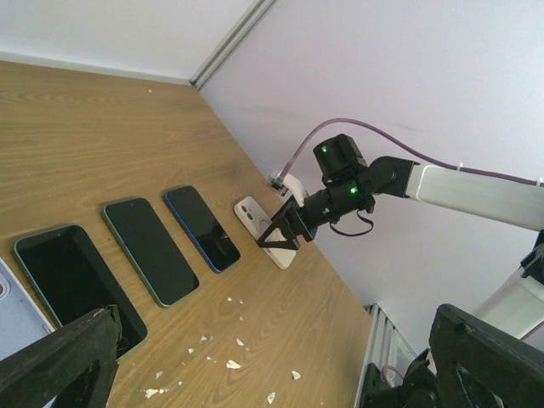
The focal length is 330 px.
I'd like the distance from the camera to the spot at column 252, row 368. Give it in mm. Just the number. 435
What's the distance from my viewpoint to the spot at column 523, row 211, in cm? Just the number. 42.7
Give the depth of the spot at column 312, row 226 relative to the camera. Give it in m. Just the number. 0.586
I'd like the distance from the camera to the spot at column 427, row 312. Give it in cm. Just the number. 79.5
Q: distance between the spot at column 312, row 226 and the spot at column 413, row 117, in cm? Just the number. 34.0
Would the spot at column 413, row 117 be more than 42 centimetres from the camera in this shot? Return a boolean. True
